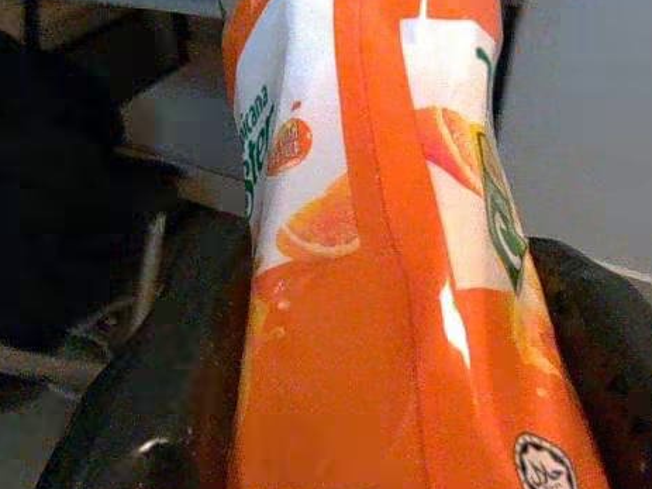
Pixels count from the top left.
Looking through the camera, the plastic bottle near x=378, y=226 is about 7.0 cm away.
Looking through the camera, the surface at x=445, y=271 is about 6.7 cm away.
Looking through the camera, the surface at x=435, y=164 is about 7.4 cm away.
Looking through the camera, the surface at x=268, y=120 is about 9.0 cm away.
